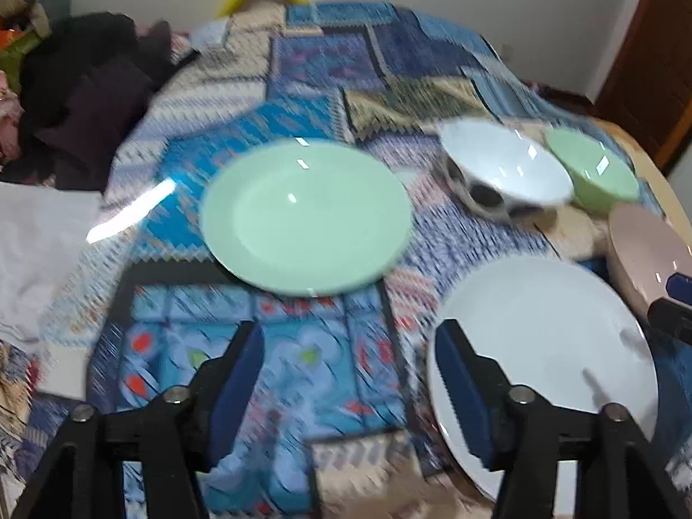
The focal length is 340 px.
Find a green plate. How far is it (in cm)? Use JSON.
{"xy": [305, 220], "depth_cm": 29.0}
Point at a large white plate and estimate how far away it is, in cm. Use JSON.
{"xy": [546, 354], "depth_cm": 20.6}
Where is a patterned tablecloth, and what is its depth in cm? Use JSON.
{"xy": [295, 387], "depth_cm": 19.8}
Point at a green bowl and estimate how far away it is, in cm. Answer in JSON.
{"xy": [591, 169], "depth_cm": 36.8}
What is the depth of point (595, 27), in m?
1.381
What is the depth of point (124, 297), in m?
0.222
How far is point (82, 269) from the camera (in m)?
0.282
